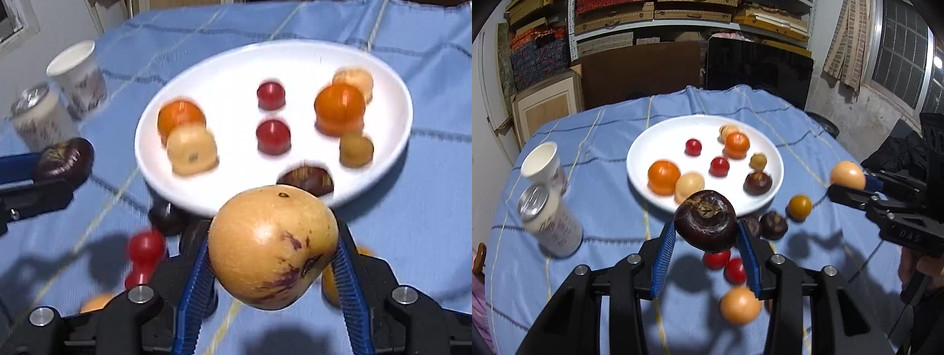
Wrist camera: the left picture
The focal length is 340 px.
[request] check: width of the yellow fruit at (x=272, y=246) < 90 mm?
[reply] Yes
